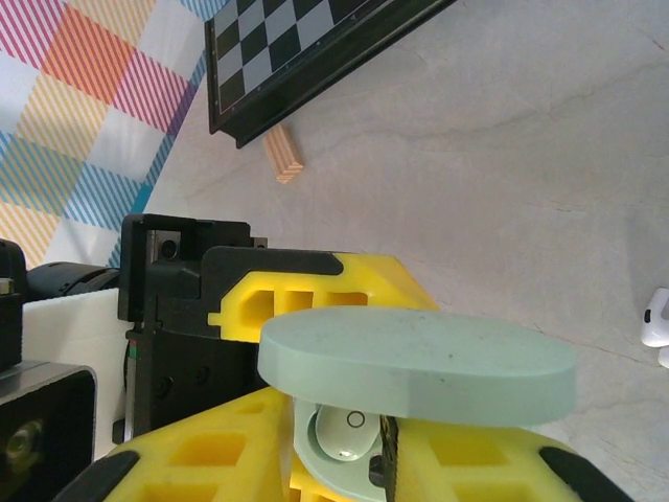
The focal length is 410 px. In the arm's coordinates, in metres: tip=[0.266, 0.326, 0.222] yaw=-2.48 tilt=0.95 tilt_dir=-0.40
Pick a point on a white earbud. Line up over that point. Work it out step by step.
White earbud: at (655, 326)
Spot straight below the gripper: (354, 406)
Offset right in the picture ≈ 0.072 m
Offset up in the picture ≈ 0.035 m
Picture right, in the arm's axes = (cos(yaw), sin(yaw)) = (cos(-2.48), sin(-2.48)) = (-0.789, -0.614)
Picture up, in the arm's axes = (-sin(yaw), cos(yaw)) = (0.614, -0.789)
Move = offset right · picture right + offset up · picture up = 0.072 · (-0.789, -0.614) + 0.035 · (0.614, -0.789) = (-0.035, -0.072) m
Goal = tip + move = (0.266, 0.326) + (-0.035, -0.072) = (0.231, 0.254) m
Length of the move = √((-0.035)² + (-0.072)²) = 0.080 m
Lined up to begin with (within 0.02 m)? 0.080 ≥ 0.02, so no
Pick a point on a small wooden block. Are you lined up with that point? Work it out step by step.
Small wooden block: at (284, 156)
Spot straight below the gripper: (354, 406)
Offset right in the picture ≈ -0.189 m
Offset up in the picture ≈ 0.232 m
Picture right, in the arm's axes = (cos(yaw), sin(yaw)) = (cos(-2.48), sin(-2.48)) = (-0.789, -0.614)
Picture up, in the arm's axes = (-sin(yaw), cos(yaw)) = (0.614, -0.789)
Move = offset right · picture right + offset up · picture up = -0.189 · (-0.789, -0.614) + 0.232 · (0.614, -0.789) = (0.292, -0.067) m
Goal = tip + move = (0.266, 0.326) + (0.292, -0.067) = (0.558, 0.259) m
Length of the move = √(0.292² + (-0.067)²) = 0.300 m
Lined up (within 0.02 m)? 0.300 ≥ 0.02, so no
